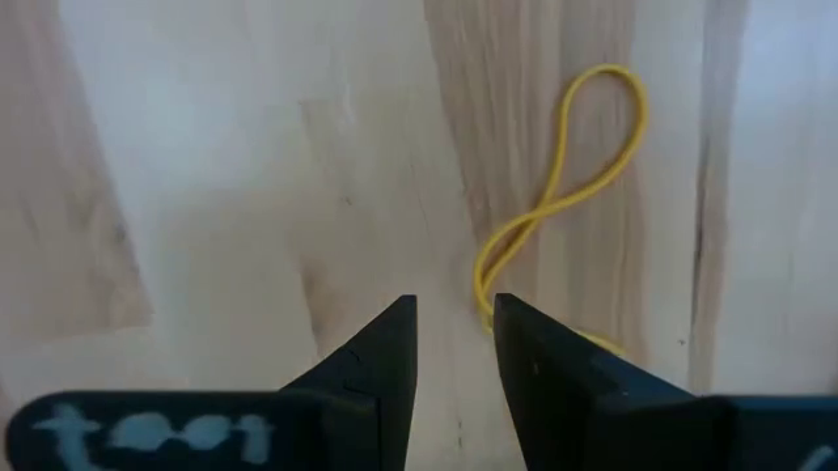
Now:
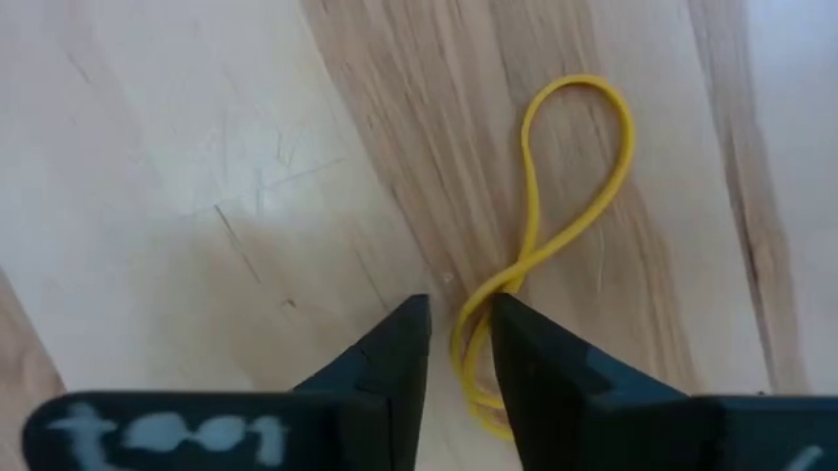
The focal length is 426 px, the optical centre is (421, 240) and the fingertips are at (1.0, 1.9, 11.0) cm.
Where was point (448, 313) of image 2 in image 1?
[475, 241]
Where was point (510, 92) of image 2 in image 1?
[560, 65]
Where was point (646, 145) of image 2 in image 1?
[648, 134]
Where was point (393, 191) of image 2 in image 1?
[453, 124]
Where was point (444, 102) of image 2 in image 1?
[509, 62]
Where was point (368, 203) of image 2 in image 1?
[431, 129]
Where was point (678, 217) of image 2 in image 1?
[657, 198]
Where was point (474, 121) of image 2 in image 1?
[529, 81]
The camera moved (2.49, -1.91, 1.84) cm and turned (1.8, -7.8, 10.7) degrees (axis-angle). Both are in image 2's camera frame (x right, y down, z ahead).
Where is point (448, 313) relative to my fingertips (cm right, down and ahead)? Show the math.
Same point in image 1: (475, 241)
Lens distortion: small
Corrected for the turn = (475, 241) rotated by (-1.8, 7.8, -10.7) degrees = (536, 239)
Parallax in x = 536 - 448 = 88 px
Pixels from centre = 536 - 421 = 115 px
Depth = (focal length * move right - pixels from centre * move ahead) / parallax = (426 * 2.49 - 115 * 1.84) / 88 = (1060.74 - 211.6) / 88 = 849.14 / 88 = 9.6 cm
Right of the camera = (x - centre x) * depth / focal length = (448 - 421) * 9.6 / 426 = 0.6 cm
Down from the camera = (y - centre y) * depth / focal length = (313 - 240) * 9.6 / 426 = 1.6 cm
Offset = (right, down, depth) - fingertips = (0.6, 1.6, 9.6) - (1.0, 1.9, 11.0) = (-0.4, -0.3, -1.4) cm
Would the fingertips close on that exact spot? yes
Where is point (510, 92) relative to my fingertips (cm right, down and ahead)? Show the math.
Same point in image 1: (560, 65)
Lens distortion: small
Corrected for the turn = (560, 65) rotated by (-1.8, 7.8, -10.7) degrees = (589, 43)
Parallax in x = 589 - 510 = 79 px
Pixels from centre = 589 - 421 = 168 px
Depth = (focal length * move right - pixels from centre * move ahead) / parallax = (426 * 2.49 - 168 * 1.84) / 79 = (1060.74 - 309.12) / 79 = 751.62 / 79 = 9.5 cm
Right of the camera = (x - centre x) * depth / focal length = (510 - 421) * 9.5 / 426 = 2.0 cm
Down from the camera = (y - centre y) * depth / focal length = (92 - 240) * 9.5 / 426 = -3.3 cm
Offset = (right, down, depth) - fingertips = (2.0, -3.3, 9.5) - (1.0, 1.9, 11.0) = (1.0, -5.2, -1.5) cm
Would the fingertips close on that exact spot? no
